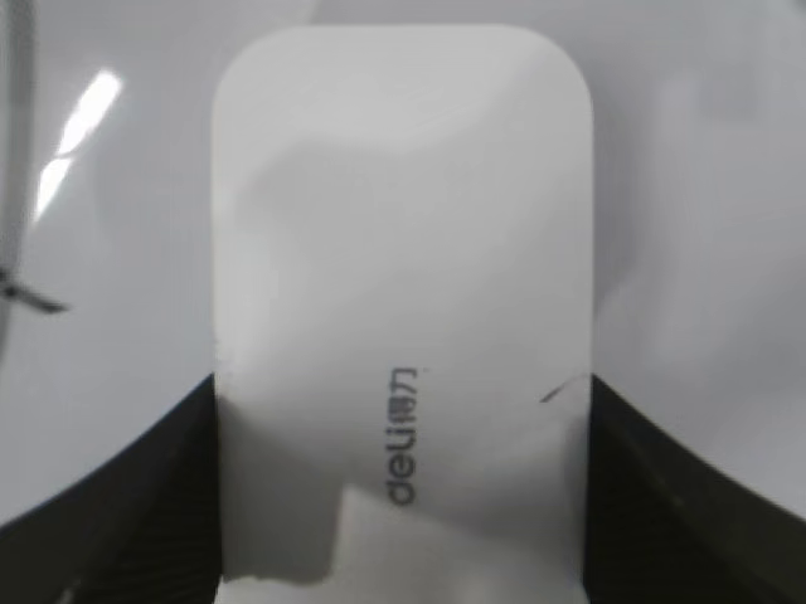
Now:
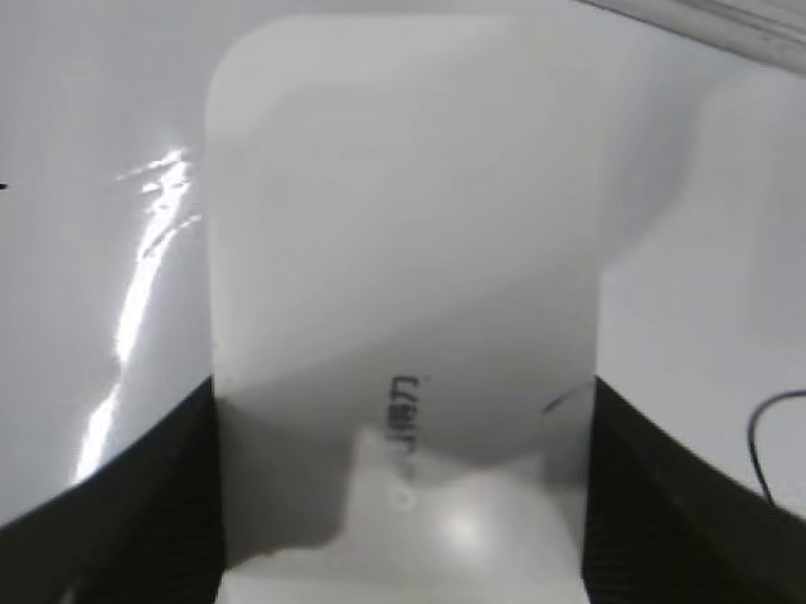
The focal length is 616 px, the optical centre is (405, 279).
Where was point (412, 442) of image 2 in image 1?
moved
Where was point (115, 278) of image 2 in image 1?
hidden
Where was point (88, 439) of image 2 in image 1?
out of view
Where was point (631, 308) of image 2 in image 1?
out of view
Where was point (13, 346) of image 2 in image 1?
out of view
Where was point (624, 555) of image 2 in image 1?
on the gripper
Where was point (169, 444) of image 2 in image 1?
on the gripper
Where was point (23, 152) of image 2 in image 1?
[96, 251]
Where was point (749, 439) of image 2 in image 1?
out of view
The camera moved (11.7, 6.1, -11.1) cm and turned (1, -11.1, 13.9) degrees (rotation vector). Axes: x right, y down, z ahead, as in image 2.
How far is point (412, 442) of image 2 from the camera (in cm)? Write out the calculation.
In image 1: it moved, so can't triangulate
Depth ≈ 10.3 cm
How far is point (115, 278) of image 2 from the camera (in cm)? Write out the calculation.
In image 1: hidden, so can't triangulate
Depth ≈ 25.4 cm
